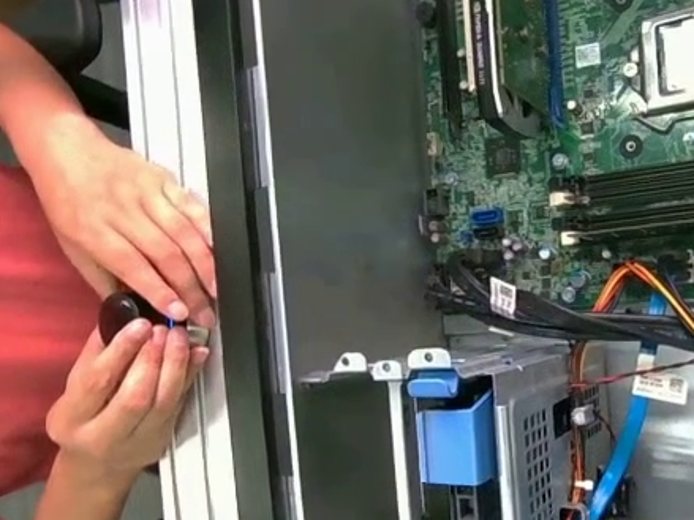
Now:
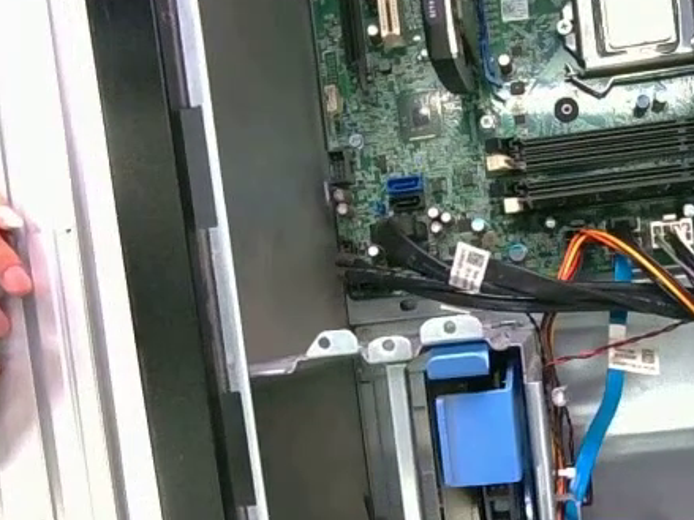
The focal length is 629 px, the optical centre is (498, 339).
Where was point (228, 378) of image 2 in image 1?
[278, 383]
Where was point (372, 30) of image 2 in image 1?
[463, 85]
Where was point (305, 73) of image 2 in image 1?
[414, 122]
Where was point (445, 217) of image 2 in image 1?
[516, 246]
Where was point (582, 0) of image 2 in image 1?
[647, 43]
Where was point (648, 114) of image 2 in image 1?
out of view
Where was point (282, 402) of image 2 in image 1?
[354, 399]
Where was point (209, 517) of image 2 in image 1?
[260, 481]
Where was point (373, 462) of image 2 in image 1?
hidden
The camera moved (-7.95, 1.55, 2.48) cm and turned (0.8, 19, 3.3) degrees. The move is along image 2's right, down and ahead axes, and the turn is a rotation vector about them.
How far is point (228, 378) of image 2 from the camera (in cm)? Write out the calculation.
In image 1: (278, 383)
Lens distortion: small
With the camera's turn undone = (278, 383) rotated by (-0.8, -19, -3.3) degrees = (5, 424)
Shift in x = 5 - 228 = -223 px
Pixels from centre = 5 - 498 = -493 px
Depth = (focal length × move right - pixels from centre × move ahead) / shift = (629 × (-7.95) - (-493) × 2.48) / (-223) = (-5000.55 - (-1222.64)) / (-223) = -3777.91 / (-223) = 16.9 cm
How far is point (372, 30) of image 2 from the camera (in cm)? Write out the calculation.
In image 1: (463, 85)
Lens distortion: small
With the camera's turn undone = (463, 85) rotated by (-0.8, -19, -3.3) degrees = (226, 84)
Shift in x = 226 - 372 = -146 px
Pixels from centre = 226 - 498 = -272 px
Depth = (focal length × move right - pixels from centre × move ahead) / shift = (629 × (-7.95) - (-272) × 2.48) / (-146) = (-5000.55 - (-674.56)) / (-146) = -4325.99 / (-146) = 29.6 cm
